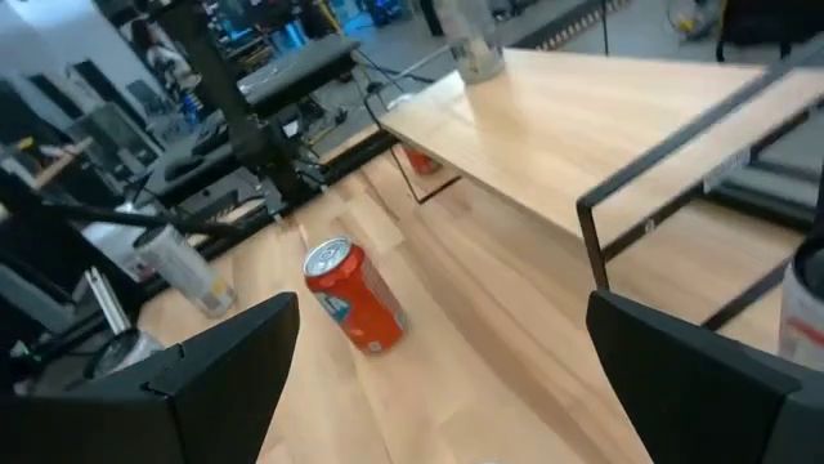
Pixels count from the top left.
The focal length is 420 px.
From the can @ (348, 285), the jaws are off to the right as seen in the photo.
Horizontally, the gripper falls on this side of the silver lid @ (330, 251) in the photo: right
